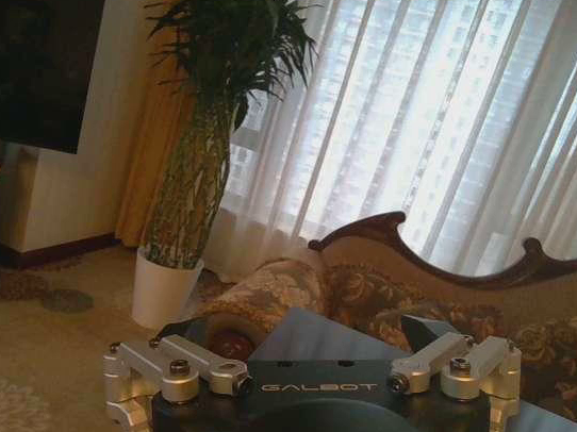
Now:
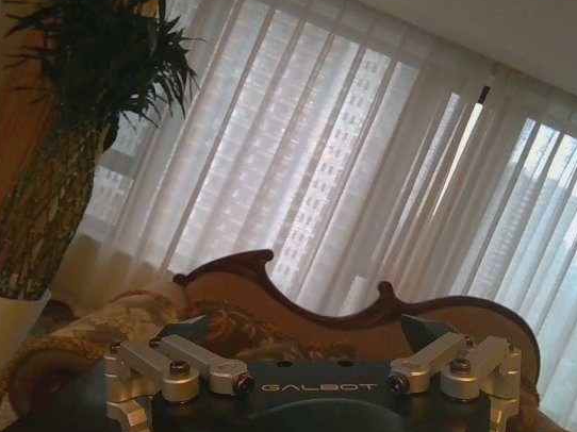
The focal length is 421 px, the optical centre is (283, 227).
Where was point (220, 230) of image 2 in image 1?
[348, 195]
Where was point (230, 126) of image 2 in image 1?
[349, 88]
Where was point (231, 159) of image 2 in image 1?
[352, 122]
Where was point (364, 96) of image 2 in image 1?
[496, 32]
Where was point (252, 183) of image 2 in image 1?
[376, 145]
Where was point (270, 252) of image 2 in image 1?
[402, 214]
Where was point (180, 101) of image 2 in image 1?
[301, 71]
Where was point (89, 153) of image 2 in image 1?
[224, 134]
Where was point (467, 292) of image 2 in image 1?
out of view
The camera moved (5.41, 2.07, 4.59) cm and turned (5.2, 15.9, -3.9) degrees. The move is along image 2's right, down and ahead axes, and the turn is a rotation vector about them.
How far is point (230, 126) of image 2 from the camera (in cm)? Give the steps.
Match in image 1: (349, 88)
Lens distortion: small
Corrected for the turn = (349, 88) rotated by (-5.2, -15.9, 3.9) degrees = (239, 131)
Parallax in x = 239 - 230 = 9 px, too small to triangulate
Depth ≈ 246.5 cm
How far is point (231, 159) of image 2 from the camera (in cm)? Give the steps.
Match in image 1: (352, 122)
Lens distortion: small
Corrected for the turn = (352, 122) rotated by (-5.2, -15.9, 3.9) degrees = (240, 164)
Parallax in x = 240 - 231 = 9 px, too small to triangulate
Depth ≈ 247.3 cm
